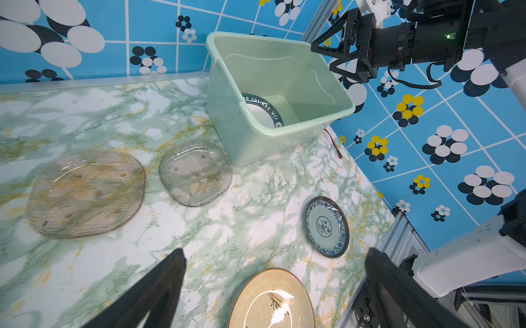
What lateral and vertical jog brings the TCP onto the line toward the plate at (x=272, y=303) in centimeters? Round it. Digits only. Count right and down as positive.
(0, 34)
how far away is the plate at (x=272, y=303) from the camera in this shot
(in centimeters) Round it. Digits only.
37
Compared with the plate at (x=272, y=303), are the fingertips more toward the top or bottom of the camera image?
top
